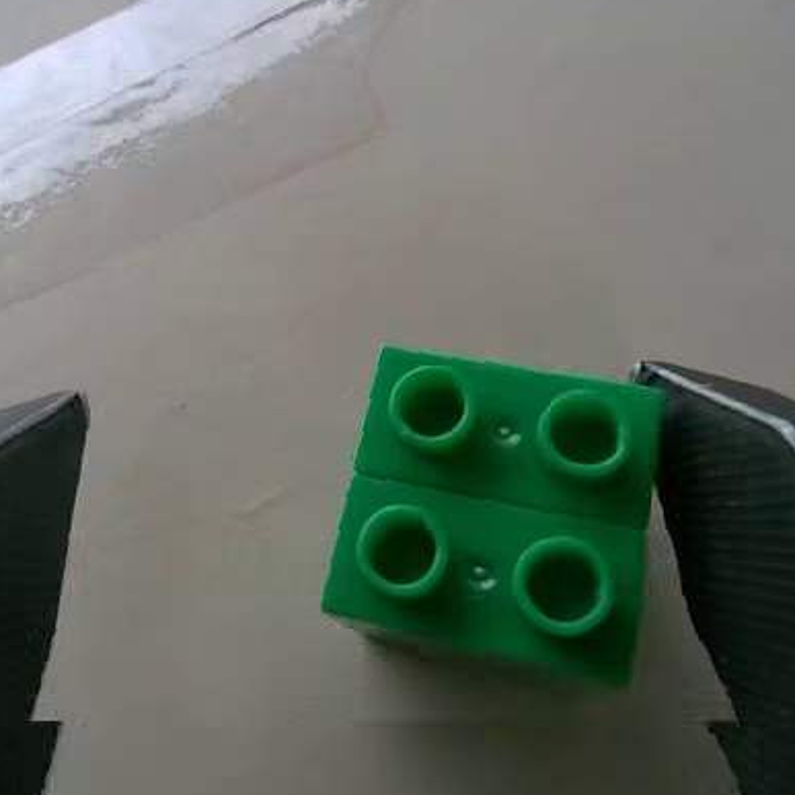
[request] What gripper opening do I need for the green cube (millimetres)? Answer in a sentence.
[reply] The estimated width of the green cube is 31 millimeters.
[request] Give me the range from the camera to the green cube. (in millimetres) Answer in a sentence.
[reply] The green cube appears at a camera distance of 88 millimeters.
